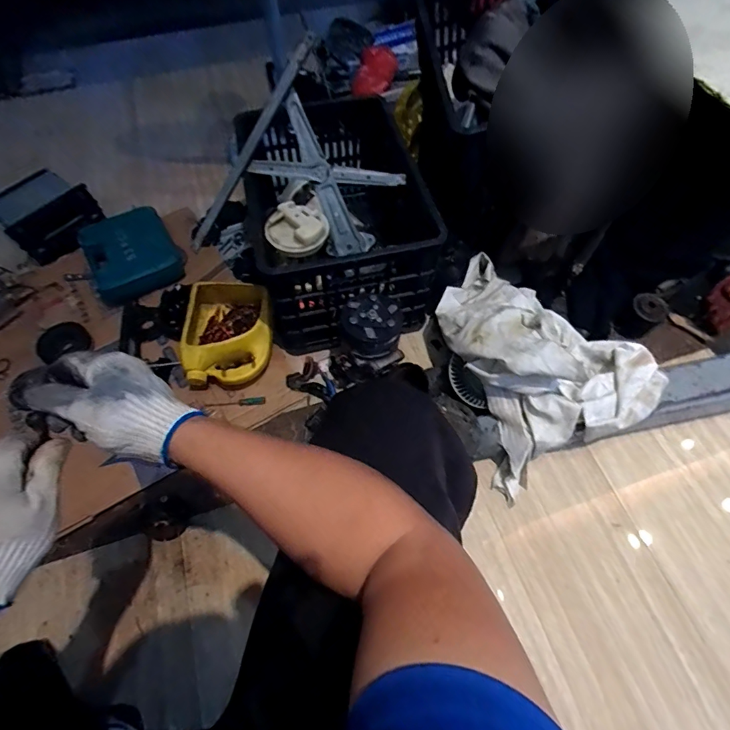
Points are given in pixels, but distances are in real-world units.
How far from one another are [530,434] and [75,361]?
26.91 inches

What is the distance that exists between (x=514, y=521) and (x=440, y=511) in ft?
1.501

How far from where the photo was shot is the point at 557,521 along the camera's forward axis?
2.630 feet

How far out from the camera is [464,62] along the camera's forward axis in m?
0.828

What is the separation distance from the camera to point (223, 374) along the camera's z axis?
0.857 meters

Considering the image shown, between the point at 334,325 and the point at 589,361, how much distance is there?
0.526 metres

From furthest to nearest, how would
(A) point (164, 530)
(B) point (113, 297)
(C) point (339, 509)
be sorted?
(B) point (113, 297), (A) point (164, 530), (C) point (339, 509)

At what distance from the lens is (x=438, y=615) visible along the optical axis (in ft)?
0.792

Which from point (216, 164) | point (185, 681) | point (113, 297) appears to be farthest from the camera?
point (216, 164)

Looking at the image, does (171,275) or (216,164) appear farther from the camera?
(216,164)

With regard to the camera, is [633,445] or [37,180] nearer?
[633,445]

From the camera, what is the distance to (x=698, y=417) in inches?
34.39

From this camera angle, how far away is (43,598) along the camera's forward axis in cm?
72.1

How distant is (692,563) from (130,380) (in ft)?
3.111

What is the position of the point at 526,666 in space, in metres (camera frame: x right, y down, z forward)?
(0.083, 0.155, 0.222)

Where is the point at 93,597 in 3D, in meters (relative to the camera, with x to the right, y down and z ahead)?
(-0.461, 0.394, 0.730)

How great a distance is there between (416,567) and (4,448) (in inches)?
13.82

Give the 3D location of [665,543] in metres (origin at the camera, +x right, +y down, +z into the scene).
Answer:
(0.551, 0.327, 0.790)

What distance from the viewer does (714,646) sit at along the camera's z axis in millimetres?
706

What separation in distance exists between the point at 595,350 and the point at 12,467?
0.908m

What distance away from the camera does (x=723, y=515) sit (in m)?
0.810

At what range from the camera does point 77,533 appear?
0.768 metres

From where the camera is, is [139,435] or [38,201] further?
[38,201]
